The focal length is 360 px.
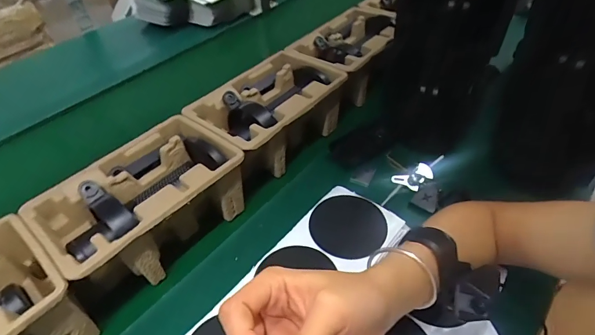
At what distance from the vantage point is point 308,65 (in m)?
0.58

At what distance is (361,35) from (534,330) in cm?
59.2

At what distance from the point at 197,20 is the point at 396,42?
2.134ft

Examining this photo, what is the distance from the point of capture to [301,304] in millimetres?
227

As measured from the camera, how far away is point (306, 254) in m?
0.42

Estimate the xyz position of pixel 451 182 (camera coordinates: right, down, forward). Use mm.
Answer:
(214, 20, 501)

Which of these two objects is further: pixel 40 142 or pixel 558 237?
pixel 40 142

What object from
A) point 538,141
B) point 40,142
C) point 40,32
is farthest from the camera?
point 40,32

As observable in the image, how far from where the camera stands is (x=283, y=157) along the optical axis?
1.760 feet

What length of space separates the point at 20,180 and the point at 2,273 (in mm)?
582

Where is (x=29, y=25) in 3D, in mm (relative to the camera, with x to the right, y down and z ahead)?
(-1211, -641, 1617)

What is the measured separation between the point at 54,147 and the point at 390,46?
79.0 cm

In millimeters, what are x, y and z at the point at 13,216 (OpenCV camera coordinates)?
(-312, 54, 393)

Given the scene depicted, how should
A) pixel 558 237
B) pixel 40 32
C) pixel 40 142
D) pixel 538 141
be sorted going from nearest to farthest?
pixel 558 237 < pixel 538 141 < pixel 40 142 < pixel 40 32

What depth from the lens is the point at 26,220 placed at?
393mm

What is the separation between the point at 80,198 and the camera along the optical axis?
1.413 ft

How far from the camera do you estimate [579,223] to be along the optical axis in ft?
1.02

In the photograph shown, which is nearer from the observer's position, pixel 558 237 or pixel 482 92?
pixel 558 237

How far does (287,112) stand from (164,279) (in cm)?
27.0

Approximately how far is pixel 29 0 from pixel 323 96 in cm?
168.3

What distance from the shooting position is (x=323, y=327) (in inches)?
7.90

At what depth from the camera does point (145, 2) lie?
3.005 ft

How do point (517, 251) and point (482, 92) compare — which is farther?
point (482, 92)
